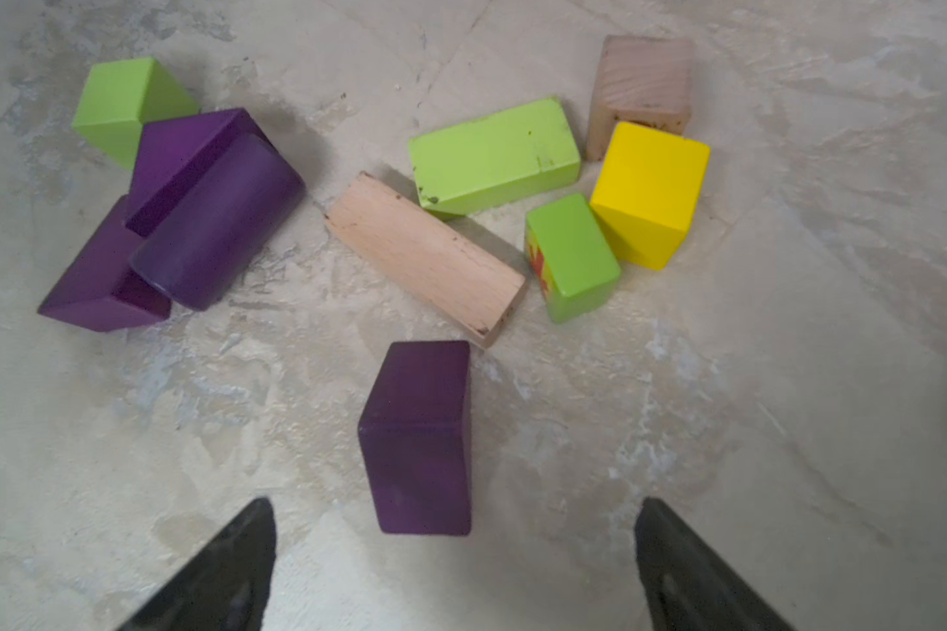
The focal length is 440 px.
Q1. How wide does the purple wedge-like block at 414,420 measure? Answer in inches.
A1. Around 1.2 in.

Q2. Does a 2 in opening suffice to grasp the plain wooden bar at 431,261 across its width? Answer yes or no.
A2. Yes.

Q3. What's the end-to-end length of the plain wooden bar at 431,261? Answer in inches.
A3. Around 3.0 in.

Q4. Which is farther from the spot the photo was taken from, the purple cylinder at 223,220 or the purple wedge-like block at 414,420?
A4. The purple cylinder.

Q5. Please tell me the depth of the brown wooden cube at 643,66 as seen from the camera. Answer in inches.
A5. Around 5.8 in.

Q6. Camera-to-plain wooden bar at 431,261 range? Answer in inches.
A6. Around 6.0 in.

